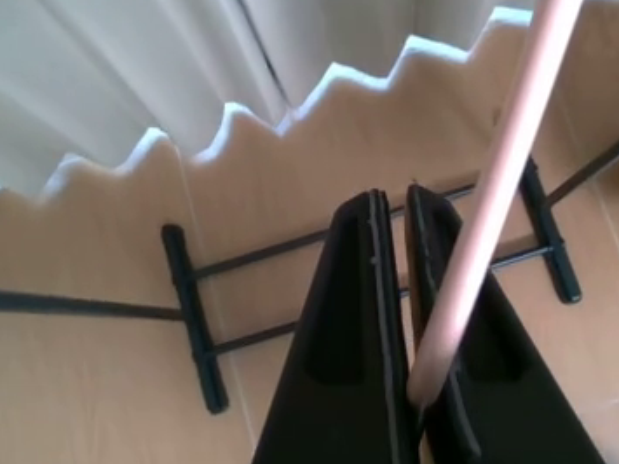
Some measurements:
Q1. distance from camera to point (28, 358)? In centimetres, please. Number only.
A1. 126.8

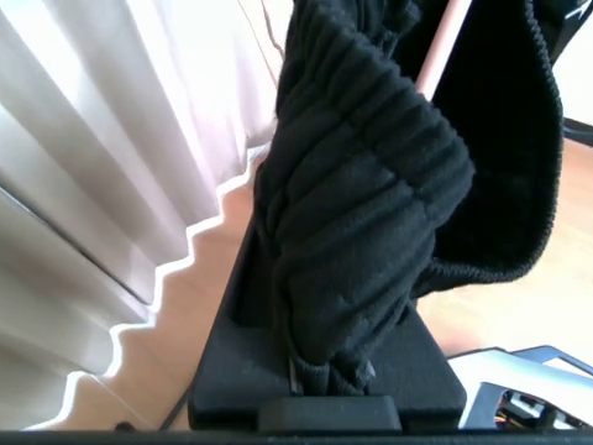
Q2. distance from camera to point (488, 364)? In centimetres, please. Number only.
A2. 98.2

